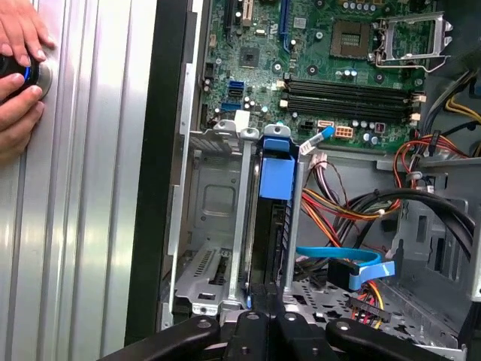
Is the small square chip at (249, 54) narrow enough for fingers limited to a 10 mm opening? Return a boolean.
false

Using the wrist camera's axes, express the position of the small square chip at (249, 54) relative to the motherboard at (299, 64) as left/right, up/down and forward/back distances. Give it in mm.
55 mm to the left, 11 mm up, 0 mm back

